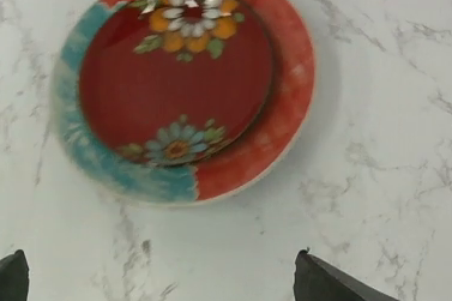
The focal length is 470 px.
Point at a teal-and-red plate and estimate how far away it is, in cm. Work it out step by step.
Position in the image: (126, 167)
Edges: (52, 83), (313, 83)
Size in pixels = 313 - 52 = 261 px
Real size: about 21.2 cm
Depth = focal length * real size / size in pixels = 470 * 21.2 / 261 = 38.2 cm
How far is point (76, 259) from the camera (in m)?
0.399
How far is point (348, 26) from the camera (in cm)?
40.4
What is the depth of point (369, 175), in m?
0.368
